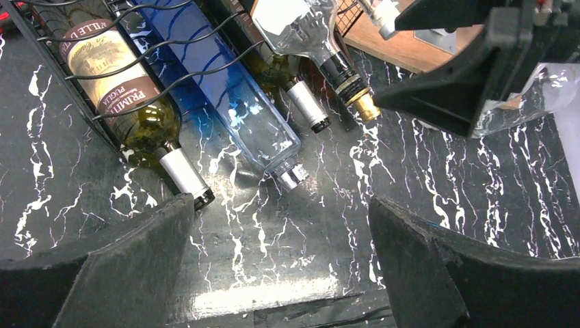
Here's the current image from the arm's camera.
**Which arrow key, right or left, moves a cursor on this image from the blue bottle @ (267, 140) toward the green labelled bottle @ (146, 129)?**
left

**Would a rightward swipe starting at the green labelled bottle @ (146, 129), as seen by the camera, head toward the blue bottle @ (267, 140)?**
yes

